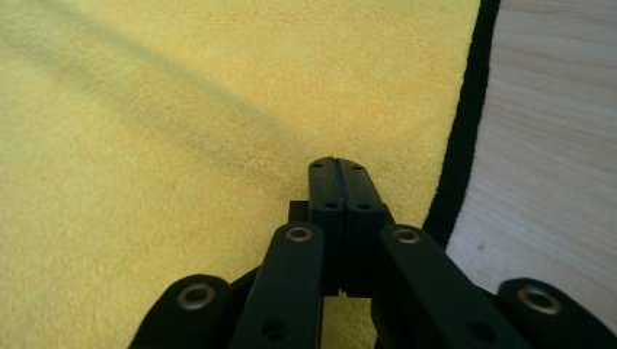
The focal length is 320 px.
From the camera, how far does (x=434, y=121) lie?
130 mm

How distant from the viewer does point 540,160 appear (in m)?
0.123

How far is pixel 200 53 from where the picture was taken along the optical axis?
0.484ft

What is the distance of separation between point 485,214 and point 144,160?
0.133 m

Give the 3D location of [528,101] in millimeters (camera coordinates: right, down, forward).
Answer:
(95, -32, 135)

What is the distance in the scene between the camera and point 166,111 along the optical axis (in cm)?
13.4

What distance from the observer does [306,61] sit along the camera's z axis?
0.469 feet

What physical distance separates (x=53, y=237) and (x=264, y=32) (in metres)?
0.122

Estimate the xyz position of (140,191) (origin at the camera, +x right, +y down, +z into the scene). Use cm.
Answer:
(-6.5, 0.7, 12.2)

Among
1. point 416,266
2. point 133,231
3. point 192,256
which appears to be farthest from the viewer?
point 133,231

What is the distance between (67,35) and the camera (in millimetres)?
150

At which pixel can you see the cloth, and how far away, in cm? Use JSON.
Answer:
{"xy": [182, 109], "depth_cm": 13.4}

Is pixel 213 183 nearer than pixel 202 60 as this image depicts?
Yes

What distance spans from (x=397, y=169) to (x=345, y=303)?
2.18 inches

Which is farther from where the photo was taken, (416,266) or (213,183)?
(213,183)

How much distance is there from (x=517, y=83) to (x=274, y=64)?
10.9cm

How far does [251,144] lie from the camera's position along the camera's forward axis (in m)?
0.126

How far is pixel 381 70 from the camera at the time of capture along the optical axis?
0.460 ft
